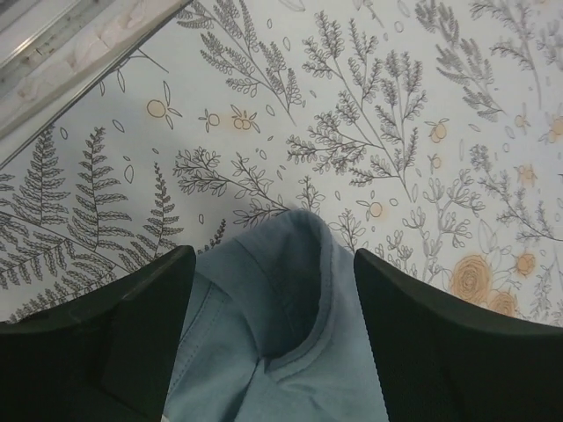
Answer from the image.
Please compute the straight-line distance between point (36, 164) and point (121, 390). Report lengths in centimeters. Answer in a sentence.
The actual distance between point (36, 164) and point (121, 390) is close to 11.4 centimeters.
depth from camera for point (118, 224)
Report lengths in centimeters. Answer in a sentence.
The range from the camera to point (118, 224) is 16.1 centimeters.
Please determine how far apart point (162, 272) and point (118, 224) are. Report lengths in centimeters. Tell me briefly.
Straight-line distance, point (162, 272) to point (118, 224): 6.3 centimeters.
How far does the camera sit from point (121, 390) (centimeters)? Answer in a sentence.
The range from the camera to point (121, 390) is 8.3 centimeters.
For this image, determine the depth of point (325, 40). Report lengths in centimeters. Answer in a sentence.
The distance between the lens and point (325, 40) is 19.0 centimeters.
